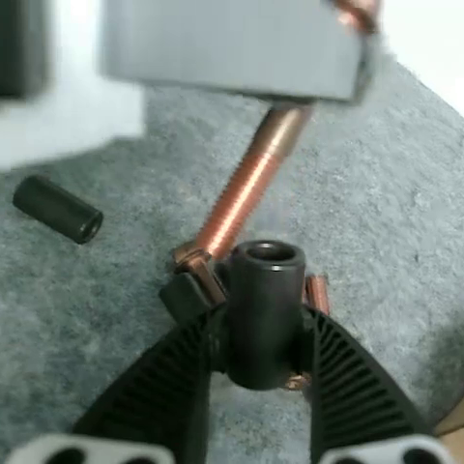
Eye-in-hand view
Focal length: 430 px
The spare black sleeve is approximately 1.8 centimetres in width.
The direct distance between the spare black sleeve located at (x=57, y=208) and the loose bolt located at (x=244, y=189) works out to 12.8 centimetres.
Measured from the camera, the spare black sleeve is 18.9 centimetres away.
The estimated depth of the loose bolt from the camera is 9.8 centimetres.
